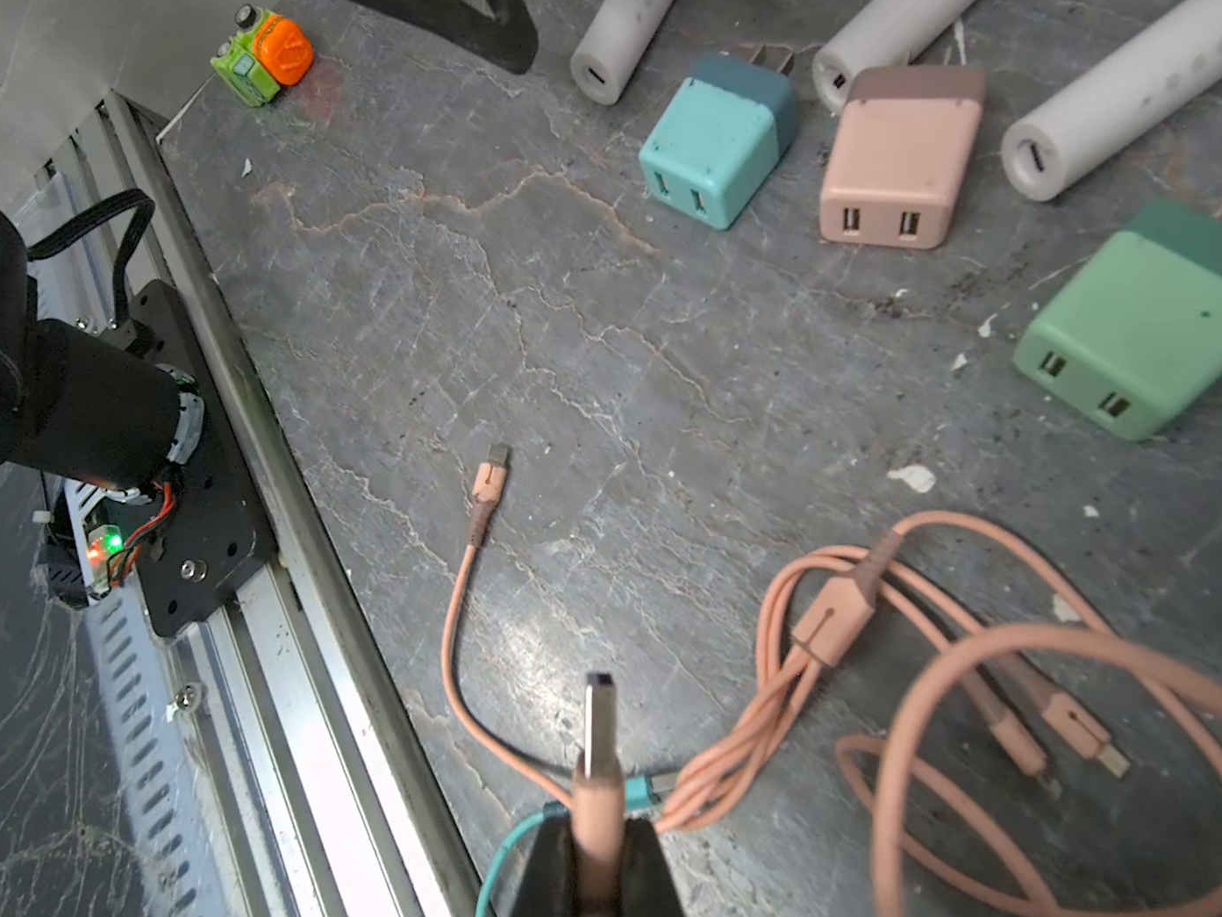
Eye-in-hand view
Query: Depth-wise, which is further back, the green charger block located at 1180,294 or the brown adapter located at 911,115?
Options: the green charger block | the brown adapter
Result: the brown adapter
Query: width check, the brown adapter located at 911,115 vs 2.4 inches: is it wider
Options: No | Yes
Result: No
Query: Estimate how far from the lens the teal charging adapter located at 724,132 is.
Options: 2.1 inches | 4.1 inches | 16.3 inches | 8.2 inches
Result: 8.2 inches
